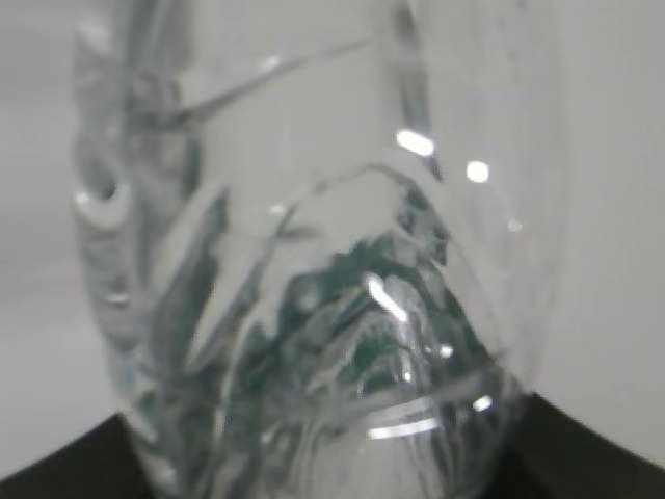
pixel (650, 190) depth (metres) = 0.344
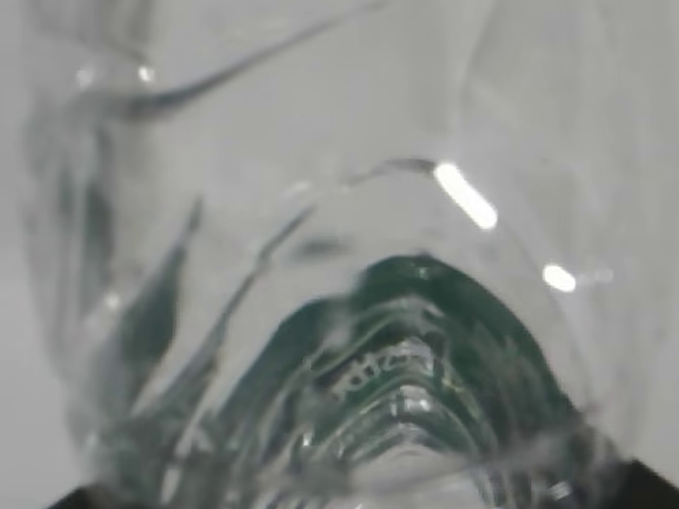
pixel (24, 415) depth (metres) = 0.338
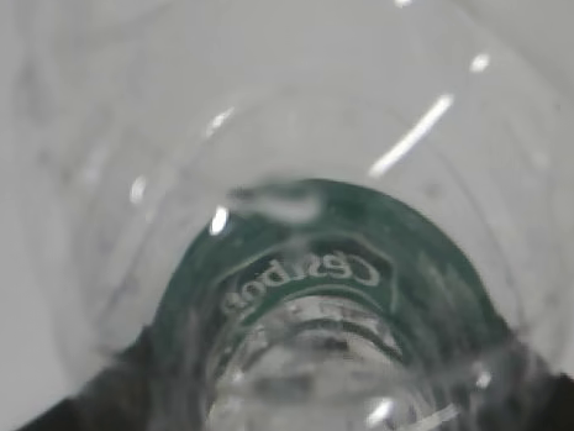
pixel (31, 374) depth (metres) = 0.253
